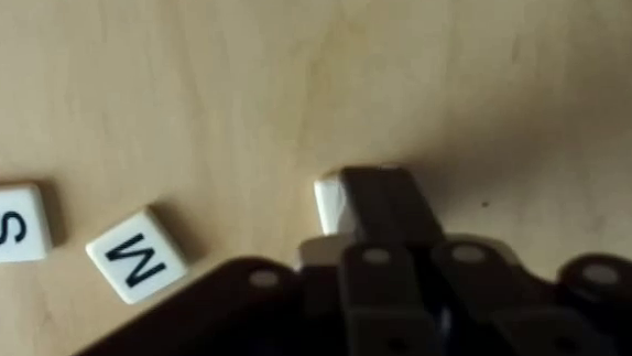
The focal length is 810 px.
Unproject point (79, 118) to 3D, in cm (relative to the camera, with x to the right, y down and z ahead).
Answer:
(-5.3, -1.3, 17.8)

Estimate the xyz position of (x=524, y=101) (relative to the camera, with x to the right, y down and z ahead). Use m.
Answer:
(0.043, -0.016, 0.174)

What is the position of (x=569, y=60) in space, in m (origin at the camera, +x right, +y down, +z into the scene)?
(0.052, -0.024, 0.171)

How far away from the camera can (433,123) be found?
17.7 cm

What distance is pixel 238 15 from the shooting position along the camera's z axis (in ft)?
0.553

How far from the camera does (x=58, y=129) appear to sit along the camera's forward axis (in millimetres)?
179

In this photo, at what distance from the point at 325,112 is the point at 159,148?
38mm

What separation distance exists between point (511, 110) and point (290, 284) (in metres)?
0.076

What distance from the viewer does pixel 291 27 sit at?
0.555 feet

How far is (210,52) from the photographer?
0.563ft

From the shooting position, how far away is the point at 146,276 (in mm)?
188

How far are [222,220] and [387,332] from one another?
0.089 m

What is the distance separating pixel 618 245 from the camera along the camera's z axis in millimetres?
186

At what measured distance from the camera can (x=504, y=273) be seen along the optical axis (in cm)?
12.8

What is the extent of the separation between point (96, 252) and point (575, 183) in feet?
0.355

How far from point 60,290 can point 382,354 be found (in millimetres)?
120

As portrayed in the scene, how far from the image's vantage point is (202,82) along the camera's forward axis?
174 mm
